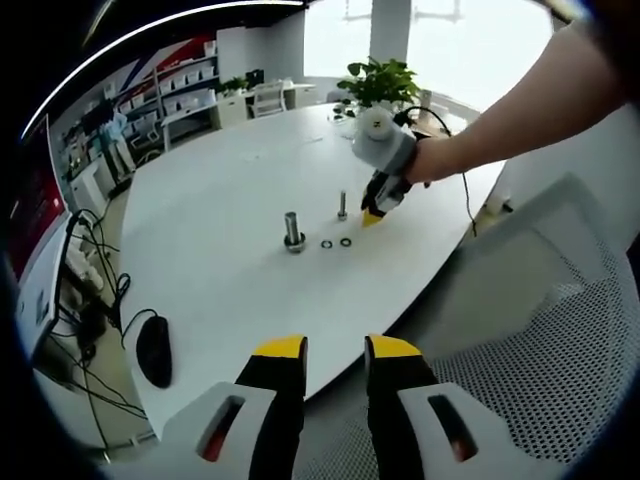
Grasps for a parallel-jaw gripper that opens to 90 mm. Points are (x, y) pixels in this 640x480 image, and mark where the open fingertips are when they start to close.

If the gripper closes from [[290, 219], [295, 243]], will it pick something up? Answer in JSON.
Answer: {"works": true}

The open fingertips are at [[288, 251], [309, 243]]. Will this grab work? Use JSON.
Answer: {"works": false, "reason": "misses"}

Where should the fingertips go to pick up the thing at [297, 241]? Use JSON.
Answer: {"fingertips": [[283, 235], [303, 229]]}

